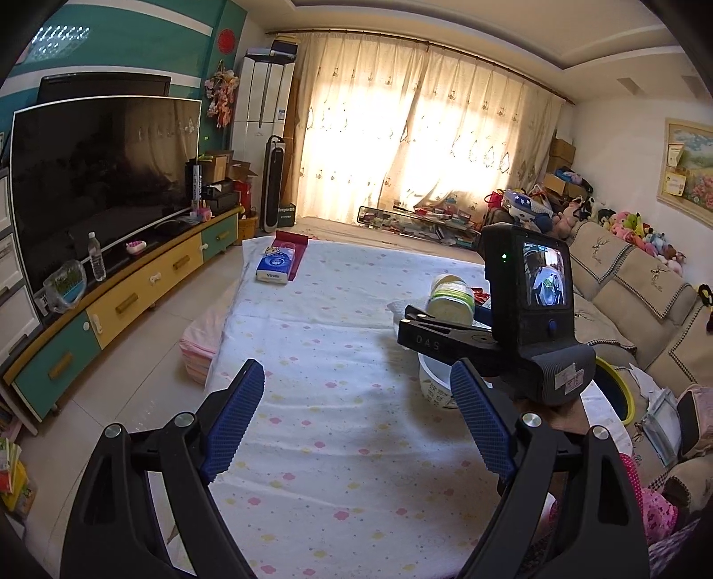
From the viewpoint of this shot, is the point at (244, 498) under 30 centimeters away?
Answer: Yes.
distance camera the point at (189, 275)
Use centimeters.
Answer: 174.8 centimeters.
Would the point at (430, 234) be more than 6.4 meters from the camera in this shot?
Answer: No.
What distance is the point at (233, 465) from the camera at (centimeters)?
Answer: 19.2 centimeters.
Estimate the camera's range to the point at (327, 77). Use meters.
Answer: 2.297 meters.
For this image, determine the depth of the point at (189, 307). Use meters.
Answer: 1.465 meters.
